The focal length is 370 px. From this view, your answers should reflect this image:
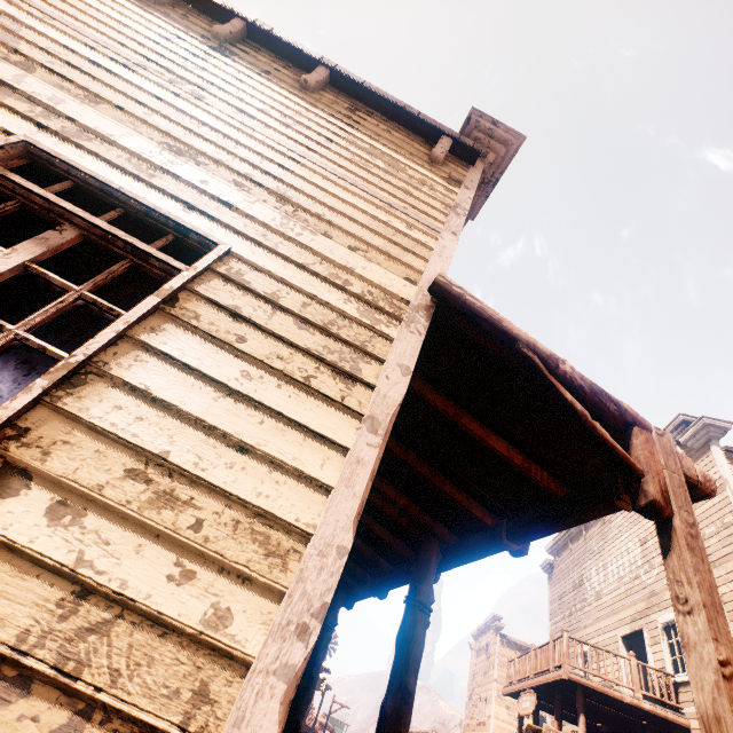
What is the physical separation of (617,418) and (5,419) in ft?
10.7

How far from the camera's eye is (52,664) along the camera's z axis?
1.03m

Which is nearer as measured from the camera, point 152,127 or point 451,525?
point 152,127

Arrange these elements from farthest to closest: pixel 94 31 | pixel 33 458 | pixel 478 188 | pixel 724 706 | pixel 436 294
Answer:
1. pixel 478 188
2. pixel 94 31
3. pixel 436 294
4. pixel 724 706
5. pixel 33 458

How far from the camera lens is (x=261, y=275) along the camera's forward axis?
2.28 m

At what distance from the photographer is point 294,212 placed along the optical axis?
2830 millimetres

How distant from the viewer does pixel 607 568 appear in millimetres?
15703

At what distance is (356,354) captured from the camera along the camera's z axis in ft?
7.12

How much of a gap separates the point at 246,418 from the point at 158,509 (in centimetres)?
49

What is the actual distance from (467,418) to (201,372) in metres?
2.46

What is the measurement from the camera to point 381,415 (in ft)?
6.36

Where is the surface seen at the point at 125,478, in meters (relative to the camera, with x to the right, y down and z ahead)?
(-0.90, 0.42, 1.37)

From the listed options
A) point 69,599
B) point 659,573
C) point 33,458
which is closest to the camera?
point 69,599

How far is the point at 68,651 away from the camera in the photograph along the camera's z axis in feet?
3.49

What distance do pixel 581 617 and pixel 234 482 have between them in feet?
70.5

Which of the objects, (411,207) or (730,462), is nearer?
(411,207)

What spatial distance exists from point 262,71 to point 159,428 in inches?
185

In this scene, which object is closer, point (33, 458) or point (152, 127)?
point (33, 458)

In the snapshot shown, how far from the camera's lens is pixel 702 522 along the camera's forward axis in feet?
36.9

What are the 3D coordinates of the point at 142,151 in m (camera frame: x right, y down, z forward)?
(-1.57, -1.51, 2.58)

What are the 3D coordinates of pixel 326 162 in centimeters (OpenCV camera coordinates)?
(-38, -196, 351)

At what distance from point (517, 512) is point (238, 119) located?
4.78 metres

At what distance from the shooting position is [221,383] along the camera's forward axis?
1.74m
